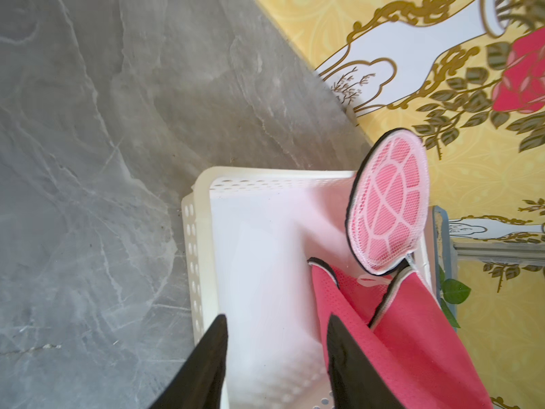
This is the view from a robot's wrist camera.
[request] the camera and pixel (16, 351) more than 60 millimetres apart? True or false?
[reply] true
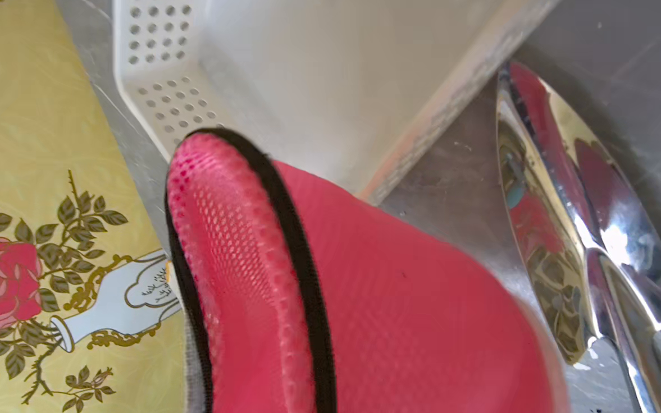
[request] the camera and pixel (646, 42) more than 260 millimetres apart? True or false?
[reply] false
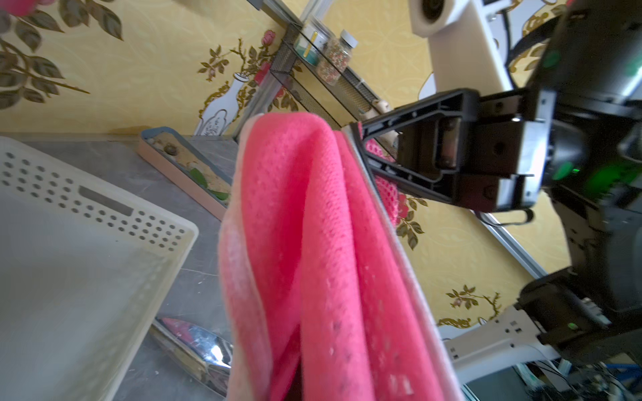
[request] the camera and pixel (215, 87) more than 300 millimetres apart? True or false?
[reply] true
